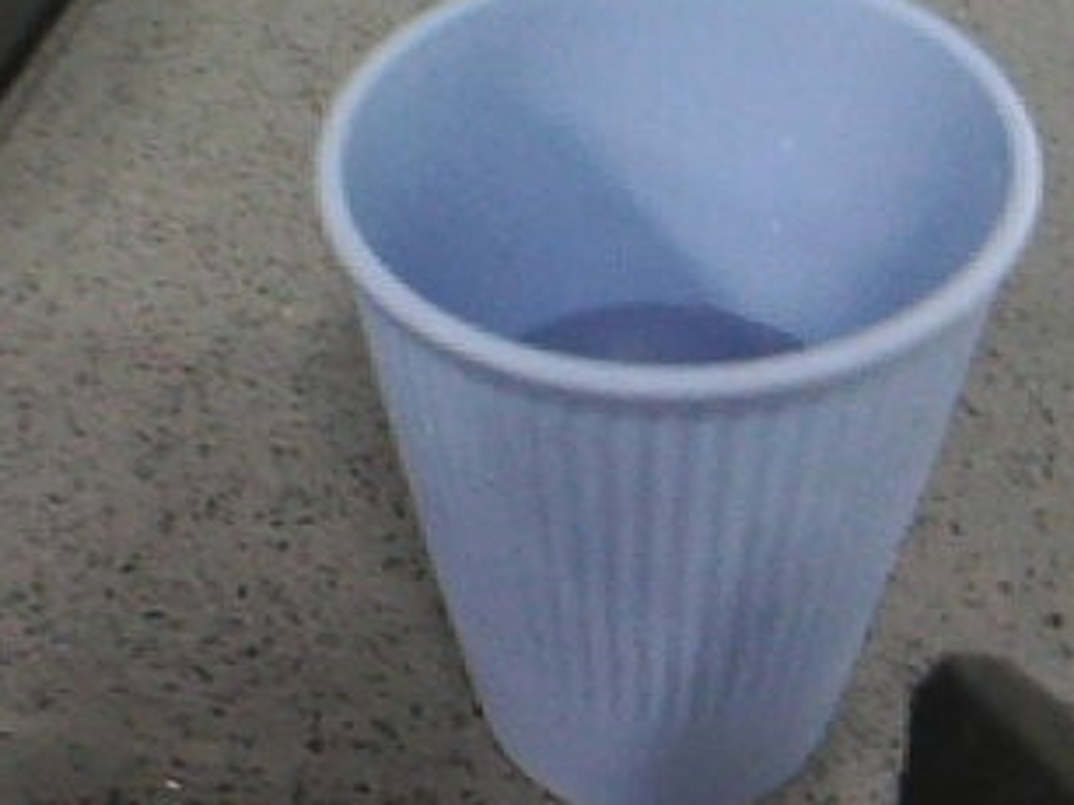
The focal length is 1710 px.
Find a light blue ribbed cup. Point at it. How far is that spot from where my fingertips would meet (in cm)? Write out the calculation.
Where the fingertips would meet: at (432, 786), depth ≈ 11.7 cm
Light blue ribbed cup: at (624, 180), depth ≈ 24.9 cm
Ahead = object depth - fingertip depth = 24.9 - 11.7 = 13.2 cm
Right of the fingertips ≈ 2.9 cm
Down from the fingertips ≈ -5.2 cm
Straight-line distance = √(ahead² + right² + down²) = √(13.2² + 2.9² + (-5.2)²) = 14.5 cm
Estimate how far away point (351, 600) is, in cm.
28.8
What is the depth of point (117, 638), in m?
0.286
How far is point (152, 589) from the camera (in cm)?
29.3
